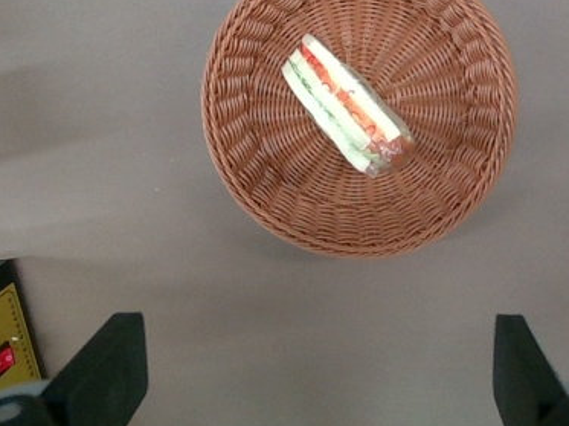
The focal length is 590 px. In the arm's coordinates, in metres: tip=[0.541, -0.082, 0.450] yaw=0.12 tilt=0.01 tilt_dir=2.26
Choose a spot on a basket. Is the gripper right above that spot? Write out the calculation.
Basket: pixel (258, 156)
Spot straight below the gripper: (354, 135)
Offset right in the image: about -0.098 m
Offset up in the image: about -0.037 m
Image right, in the arm's axes = (cos(yaw), sin(yaw)) = (cos(0.12), sin(0.12)) = (0.993, 0.120)
Image up, in the arm's axes = (-sin(yaw), cos(yaw)) = (-0.120, 0.993)
Move = offset right * image right + offset up * image up = -0.098 * (0.993, 0.120) + (-0.037) * (-0.120, 0.993) = (-0.093, -0.049) m
New position = tip + move = (0.541, -0.082) + (-0.093, -0.049) = (0.448, -0.131) m
Distance to move = sqrt((-0.093)^2 + (-0.049)^2) = 0.105 m
Lined up (within 0.02 m)? 0.105 >= 0.02, so no
